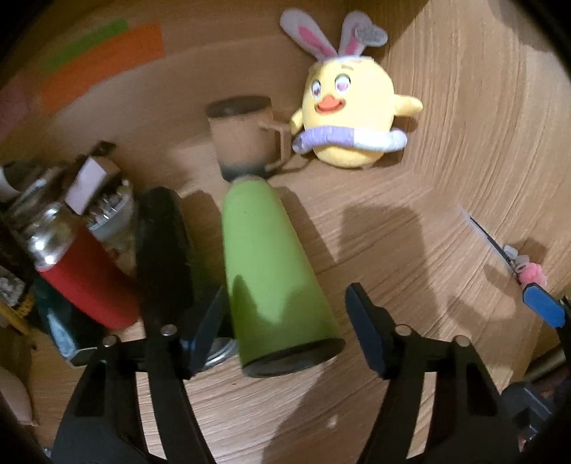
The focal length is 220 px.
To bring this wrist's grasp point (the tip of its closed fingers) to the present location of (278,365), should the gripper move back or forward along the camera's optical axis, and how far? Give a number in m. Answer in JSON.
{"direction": "back", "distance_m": 0.021}

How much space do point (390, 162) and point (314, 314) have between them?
12.92 inches

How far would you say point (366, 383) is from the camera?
5.04 inches

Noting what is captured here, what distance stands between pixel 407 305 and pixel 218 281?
0.180m

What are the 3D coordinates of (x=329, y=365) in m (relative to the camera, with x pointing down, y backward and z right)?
(0.101, -0.143, 0.034)

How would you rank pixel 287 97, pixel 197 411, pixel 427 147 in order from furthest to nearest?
1. pixel 287 97
2. pixel 427 147
3. pixel 197 411

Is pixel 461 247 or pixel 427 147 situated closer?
pixel 461 247

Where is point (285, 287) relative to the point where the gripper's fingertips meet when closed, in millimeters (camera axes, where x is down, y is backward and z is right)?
(-3, 5, 0)

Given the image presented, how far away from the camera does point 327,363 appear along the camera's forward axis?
0.144 metres

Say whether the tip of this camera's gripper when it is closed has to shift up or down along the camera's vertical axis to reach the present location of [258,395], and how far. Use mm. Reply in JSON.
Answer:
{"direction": "down", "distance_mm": 86}

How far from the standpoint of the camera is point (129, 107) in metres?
0.216

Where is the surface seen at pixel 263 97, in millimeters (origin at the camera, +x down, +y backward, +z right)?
(-191, -266, -31)

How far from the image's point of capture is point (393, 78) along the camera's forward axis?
256 mm

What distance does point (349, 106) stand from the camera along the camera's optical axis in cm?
24.1

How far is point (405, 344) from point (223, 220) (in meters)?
0.173

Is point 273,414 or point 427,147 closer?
point 273,414

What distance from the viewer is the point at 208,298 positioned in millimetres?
104

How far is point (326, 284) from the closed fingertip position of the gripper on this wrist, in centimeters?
7.5

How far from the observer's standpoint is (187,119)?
27.9 centimetres

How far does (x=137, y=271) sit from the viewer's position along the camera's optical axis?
0.488ft

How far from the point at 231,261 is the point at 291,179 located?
0.644 ft

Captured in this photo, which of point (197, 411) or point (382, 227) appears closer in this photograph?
point (197, 411)

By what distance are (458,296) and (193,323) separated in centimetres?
23.2

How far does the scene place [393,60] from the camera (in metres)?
0.235

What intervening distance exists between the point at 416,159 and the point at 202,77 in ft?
1.179

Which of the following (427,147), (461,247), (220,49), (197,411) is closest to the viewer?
(197,411)

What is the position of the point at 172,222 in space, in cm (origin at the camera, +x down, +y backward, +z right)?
(-1.0, -19.5, -11.1)
